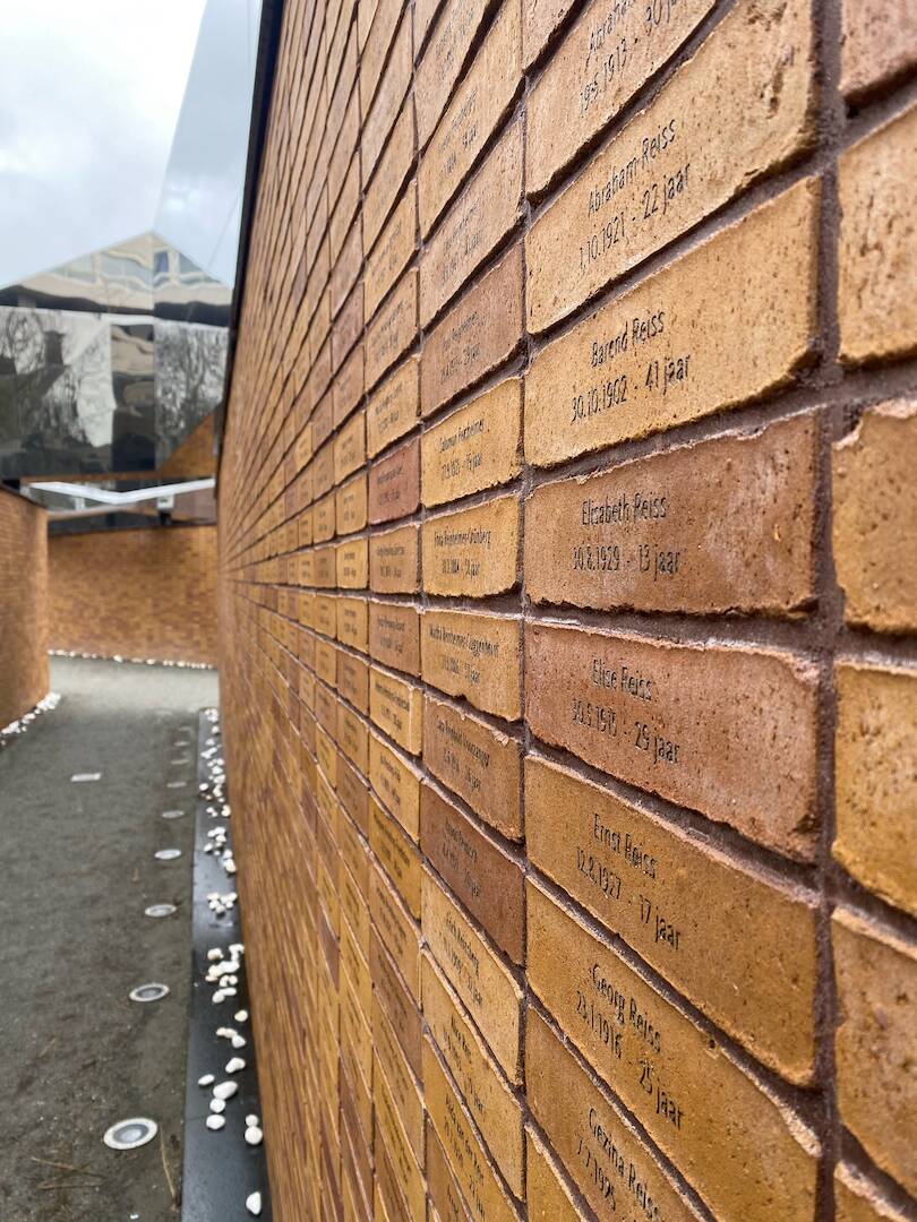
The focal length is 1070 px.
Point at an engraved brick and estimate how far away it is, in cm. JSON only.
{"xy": [674, 918], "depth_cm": 35.3}
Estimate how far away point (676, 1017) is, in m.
0.353
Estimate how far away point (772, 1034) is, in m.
0.345
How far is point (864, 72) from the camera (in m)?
0.338
